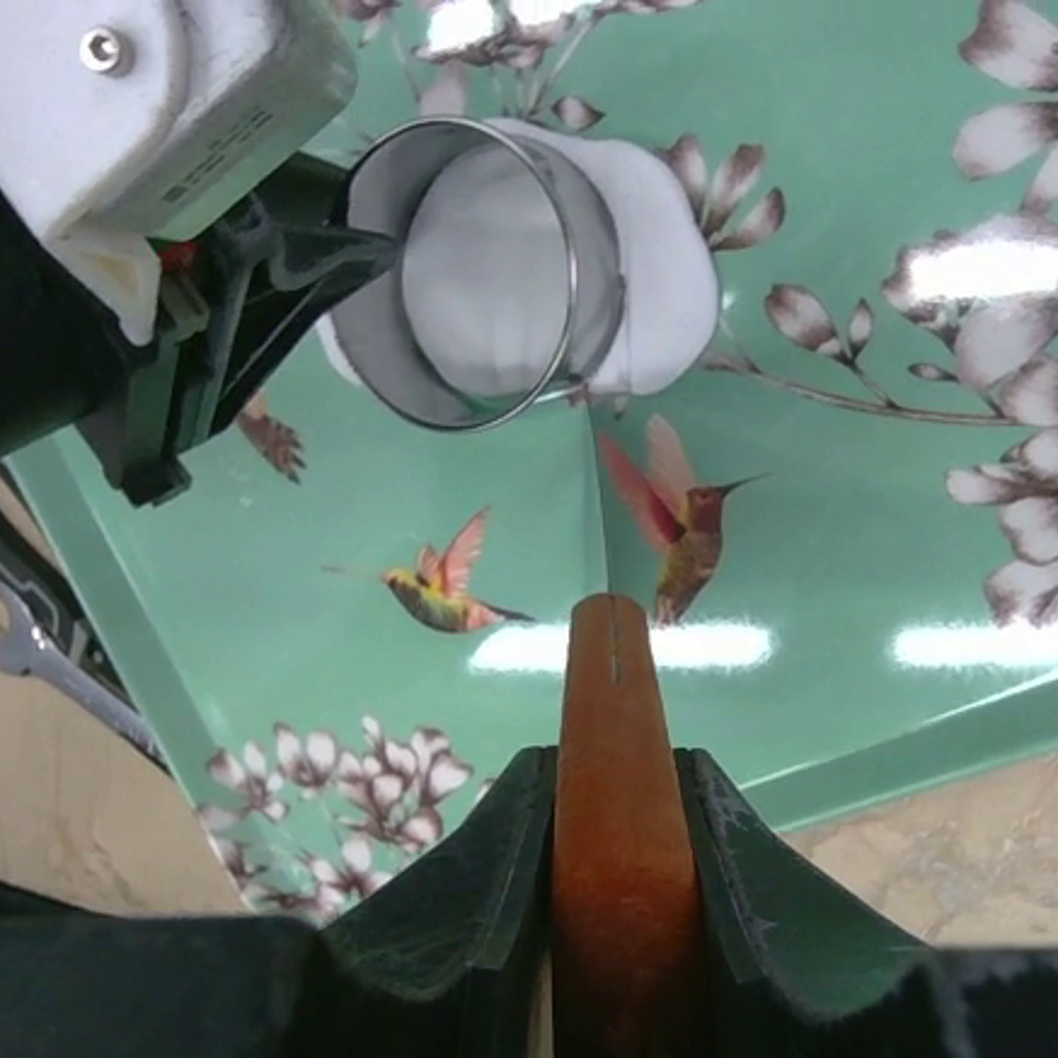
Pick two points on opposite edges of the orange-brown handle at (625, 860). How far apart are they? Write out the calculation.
Real span ≈ 1.3 cm
Opposite edges: (552, 862), (692, 859)
Span in the image = sqrt((692 - 552)^2 + (862 - 859)^2) = 140 px
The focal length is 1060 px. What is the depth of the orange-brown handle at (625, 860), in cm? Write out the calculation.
Depth = focal length * real span / span in the image = 1060 * 1.3 / 140 = 9.8 cm
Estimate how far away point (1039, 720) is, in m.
0.283
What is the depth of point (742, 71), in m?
0.273
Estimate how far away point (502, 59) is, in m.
0.299
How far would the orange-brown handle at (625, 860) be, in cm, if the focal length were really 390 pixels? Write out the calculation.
Depth = focal length * real span / span in the image = 390 * 1.3 / 140 = 3.6 cm
